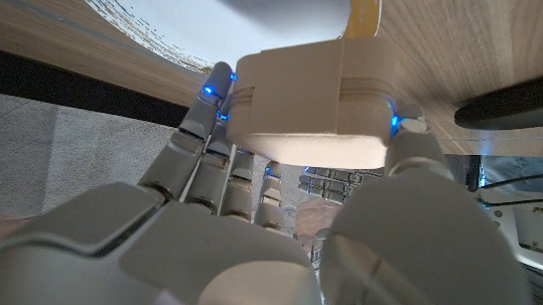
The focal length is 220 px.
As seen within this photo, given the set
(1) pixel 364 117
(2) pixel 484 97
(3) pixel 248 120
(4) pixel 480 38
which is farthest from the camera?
(2) pixel 484 97

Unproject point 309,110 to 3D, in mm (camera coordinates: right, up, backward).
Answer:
(19, 19, -107)

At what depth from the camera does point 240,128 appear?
124mm

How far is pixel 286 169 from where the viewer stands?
2.600ft

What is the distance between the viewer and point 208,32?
0.254m

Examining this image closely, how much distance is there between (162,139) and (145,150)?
4.4cm

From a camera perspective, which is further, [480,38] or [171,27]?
[171,27]

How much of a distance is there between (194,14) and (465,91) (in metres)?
0.343

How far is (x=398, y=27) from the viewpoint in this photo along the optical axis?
0.658 feet

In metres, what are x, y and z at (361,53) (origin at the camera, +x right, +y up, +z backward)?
(0.041, 0.041, -0.102)

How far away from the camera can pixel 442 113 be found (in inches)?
14.78

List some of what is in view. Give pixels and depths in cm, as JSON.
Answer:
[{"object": "box", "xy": [307, 103], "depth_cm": 10.8}]

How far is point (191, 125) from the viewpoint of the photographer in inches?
4.58

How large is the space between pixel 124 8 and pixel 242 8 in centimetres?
11.8

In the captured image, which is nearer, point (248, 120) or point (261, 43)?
point (248, 120)

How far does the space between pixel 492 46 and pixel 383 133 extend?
0.676 feet

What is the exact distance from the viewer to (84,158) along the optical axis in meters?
0.456

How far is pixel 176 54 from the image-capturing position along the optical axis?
0.295 m
